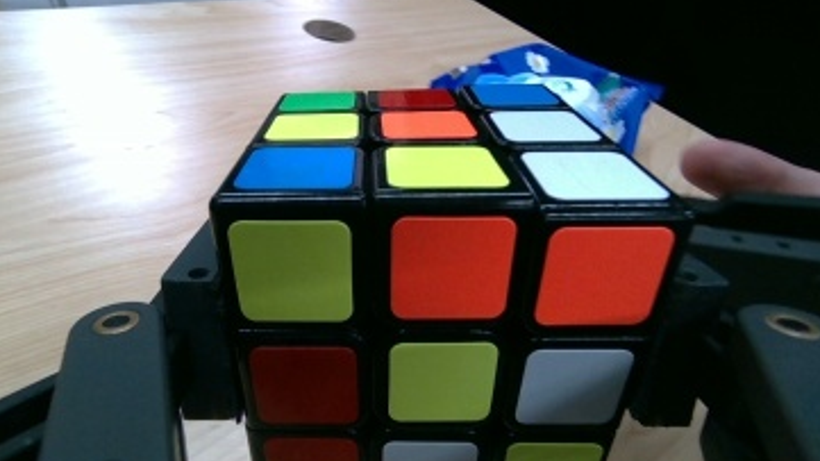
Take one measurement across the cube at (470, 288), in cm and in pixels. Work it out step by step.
True span ≈ 5.9 cm
Edges: (223, 288), (662, 288)
Span in pixels = 662 − 223 = 439 px
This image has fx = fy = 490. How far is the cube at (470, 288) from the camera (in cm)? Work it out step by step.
Depth = focal length × true span ÷ span in pixels = 490 × 5.9 ÷ 439 = 6.6 cm
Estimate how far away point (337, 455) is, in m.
0.080
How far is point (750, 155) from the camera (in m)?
0.153
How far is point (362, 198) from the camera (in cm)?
6.1
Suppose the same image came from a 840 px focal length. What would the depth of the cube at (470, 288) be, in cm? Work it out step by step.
Depth = focal length × true span ÷ span in pixels = 840 × 5.9 ÷ 439 = 11.3 cm
